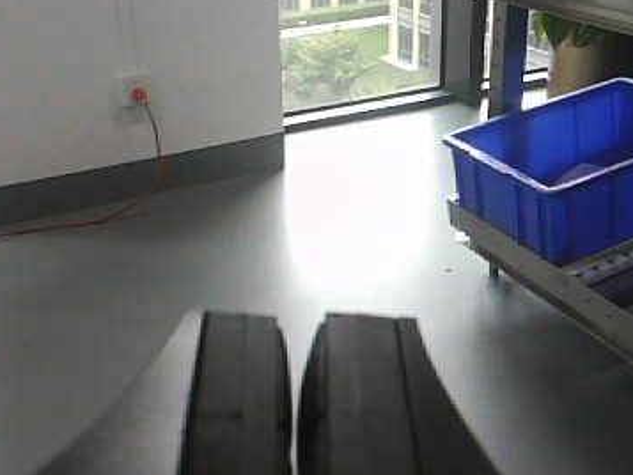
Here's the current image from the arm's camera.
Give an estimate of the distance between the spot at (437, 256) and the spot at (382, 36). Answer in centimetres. 114.3
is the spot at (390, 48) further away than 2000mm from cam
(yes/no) Yes.
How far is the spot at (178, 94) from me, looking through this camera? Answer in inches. 94.7
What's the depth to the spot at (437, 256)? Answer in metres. 2.115
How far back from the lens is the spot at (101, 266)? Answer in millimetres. 2083
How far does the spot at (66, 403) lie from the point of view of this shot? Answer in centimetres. 161.9
